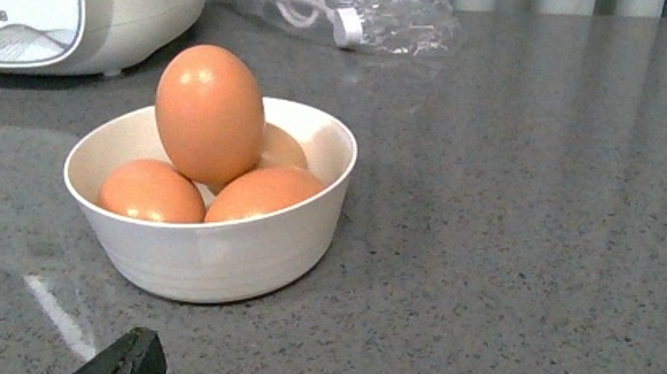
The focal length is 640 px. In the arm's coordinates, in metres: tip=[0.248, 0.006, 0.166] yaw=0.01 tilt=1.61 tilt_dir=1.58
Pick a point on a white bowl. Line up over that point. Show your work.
White bowl: pixel (236, 260)
Spot straight below the gripper: below the picture
Offset right in the picture ≈ -0.054 m
Offset up in the picture ≈ 0.120 m
Picture right, in the arm's axes = (cos(yaw), sin(yaw)) = (cos(0.01), sin(0.01)) = (1.000, 0.010)
Picture up, in the arm's axes = (-sin(yaw), cos(yaw)) = (-0.010, 1.000)
Move = offset right × picture right + offset up × picture up = -0.054 × (1.000, 0.010) + 0.120 × (-0.010, 1.000) = (-0.055, 0.119) m
New position = tip + move = (0.248, 0.006) + (-0.055, 0.119) = (0.193, 0.125) m
Distance to move = √((-0.055)² + 0.119²) = 0.131 m
Already lined up (within 0.02 m)? 0.131 ≥ 0.02, so no
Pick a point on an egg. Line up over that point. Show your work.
Egg: pixel (145, 189)
Spot straight below the gripper: below the picture
Offset right in the picture ≈ -0.093 m
Offset up in the picture ≈ 0.147 m
Picture right, in the arm's axes = (cos(yaw), sin(yaw)) = (cos(0.01), sin(0.01)) = (1.000, 0.010)
Picture up, in the arm's axes = (-sin(yaw), cos(yaw)) = (-0.010, 1.000)
Move = offset right × picture right + offset up × picture up = -0.093 × (1.000, 0.010) + 0.147 × (-0.010, 1.000) = (-0.094, 0.146) m
New position = tip + move = (0.248, 0.006) + (-0.094, 0.146) = (0.154, 0.152) m
Distance to move = √((-0.094)² + 0.146²) = 0.174 m
Already lined up (within 0.02 m)? 0.174 ≥ 0.02, so no
